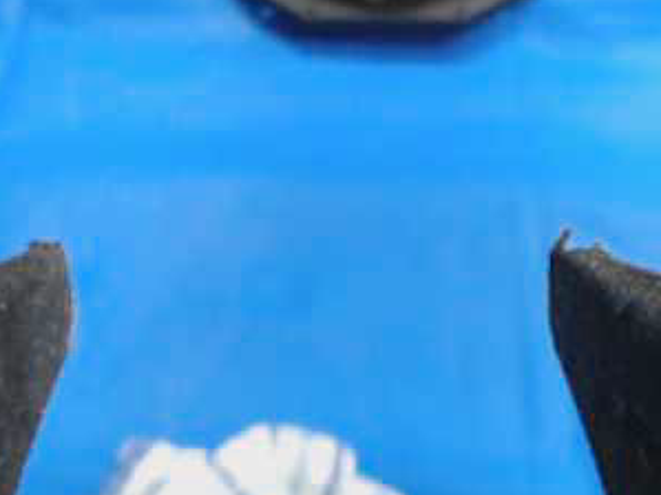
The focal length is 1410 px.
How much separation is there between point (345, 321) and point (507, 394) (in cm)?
7.7

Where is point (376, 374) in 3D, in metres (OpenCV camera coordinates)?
(0.019, 0.052, 0.577)

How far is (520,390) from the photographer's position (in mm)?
570

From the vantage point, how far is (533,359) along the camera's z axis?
22.98 inches

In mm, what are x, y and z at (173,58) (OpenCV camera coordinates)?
(-85, -102, 757)

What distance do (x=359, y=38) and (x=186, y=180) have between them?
152 millimetres

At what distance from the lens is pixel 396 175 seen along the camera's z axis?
2.223 feet

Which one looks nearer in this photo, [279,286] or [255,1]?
[279,286]

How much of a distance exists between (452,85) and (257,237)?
6.22 inches

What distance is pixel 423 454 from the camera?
0.544 meters

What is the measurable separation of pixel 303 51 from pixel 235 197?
0.129 meters

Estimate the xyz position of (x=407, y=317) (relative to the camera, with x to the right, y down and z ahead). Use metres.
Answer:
(0.033, 0.030, 0.602)

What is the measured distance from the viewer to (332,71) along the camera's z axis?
0.747 meters

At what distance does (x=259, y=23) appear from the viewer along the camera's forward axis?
30.80 inches

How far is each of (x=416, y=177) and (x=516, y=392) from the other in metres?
0.144

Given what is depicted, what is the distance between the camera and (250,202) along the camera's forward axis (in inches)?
26.06

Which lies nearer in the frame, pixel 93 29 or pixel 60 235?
pixel 60 235

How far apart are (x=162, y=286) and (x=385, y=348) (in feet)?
0.341

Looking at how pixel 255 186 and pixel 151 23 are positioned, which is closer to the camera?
pixel 255 186

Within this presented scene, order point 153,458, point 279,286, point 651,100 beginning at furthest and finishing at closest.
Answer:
point 651,100, point 279,286, point 153,458

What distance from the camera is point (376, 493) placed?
1.557 ft

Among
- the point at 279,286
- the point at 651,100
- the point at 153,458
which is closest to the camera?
the point at 153,458

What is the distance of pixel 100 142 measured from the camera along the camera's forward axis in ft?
2.293
